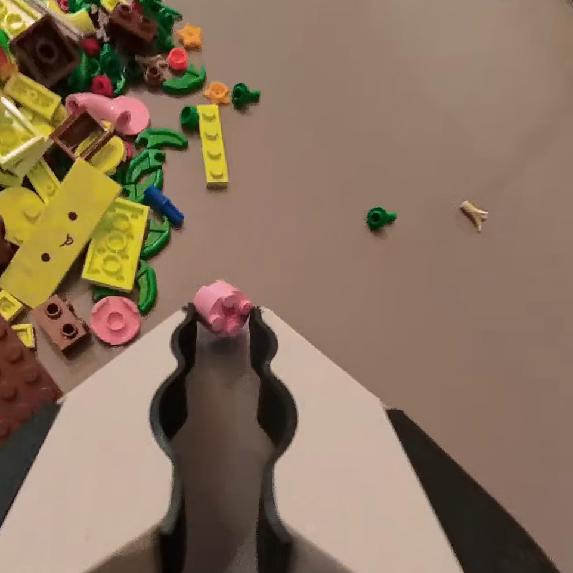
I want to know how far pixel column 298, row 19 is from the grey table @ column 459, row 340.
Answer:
14.8 cm
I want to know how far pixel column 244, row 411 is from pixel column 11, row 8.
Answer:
16.2 cm
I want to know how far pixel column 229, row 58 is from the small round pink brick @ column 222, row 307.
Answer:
11.1 cm
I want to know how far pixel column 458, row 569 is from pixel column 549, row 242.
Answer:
18.3 cm
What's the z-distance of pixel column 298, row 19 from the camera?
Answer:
Maybe 22.1 cm.
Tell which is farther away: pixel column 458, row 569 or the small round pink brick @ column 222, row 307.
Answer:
It would be the small round pink brick @ column 222, row 307.
